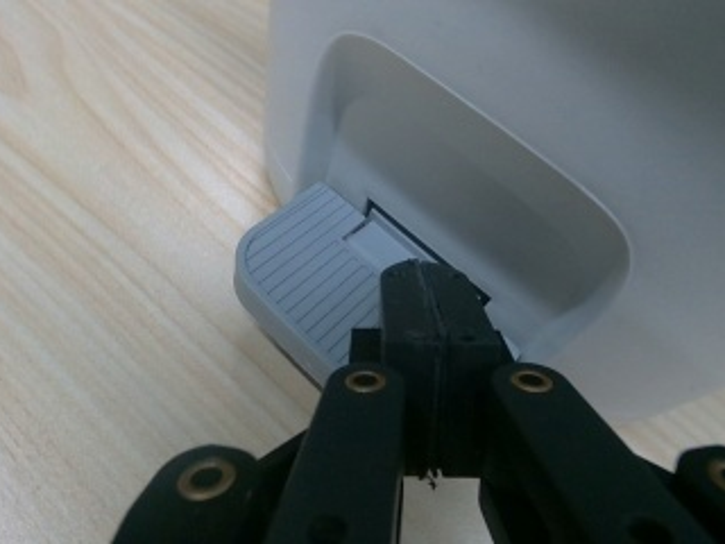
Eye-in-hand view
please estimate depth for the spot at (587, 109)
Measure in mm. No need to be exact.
71 mm

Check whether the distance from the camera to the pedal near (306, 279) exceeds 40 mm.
yes

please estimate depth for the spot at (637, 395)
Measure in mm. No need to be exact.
109 mm

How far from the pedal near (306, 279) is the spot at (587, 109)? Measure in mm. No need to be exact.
60 mm

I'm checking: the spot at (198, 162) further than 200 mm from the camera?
no

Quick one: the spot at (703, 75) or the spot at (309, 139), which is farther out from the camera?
the spot at (309, 139)

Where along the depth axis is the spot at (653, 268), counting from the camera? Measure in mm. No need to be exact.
78 mm

